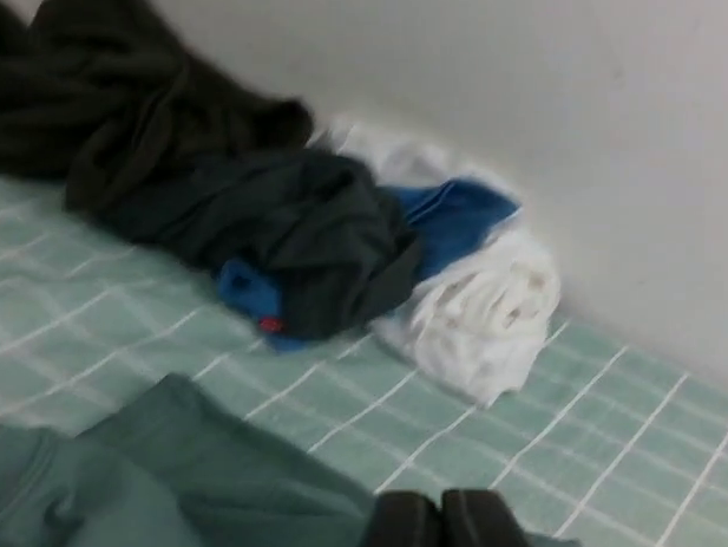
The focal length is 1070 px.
Prompt: Camera distance of the spot at pixel [417, 435]?
Response: 25.8 inches.

Prompt: am i right that the spot at pixel [234, 362] is further from camera than the spot at pixel [480, 106]
Reply YES or NO.
Response: NO.

Prompt: What's the depth to the spot at pixel [556, 424]?
Response: 27.3 inches.

Prompt: From this vantage point, how far off is the spot at pixel [620, 76]?
Response: 28.9 inches.

Prompt: How far is the spot at pixel [353, 182] from me, looking through this camera?
Response: 29.1 inches.

Prompt: Depth to the spot at pixel [550, 389], please.
Response: 28.9 inches.

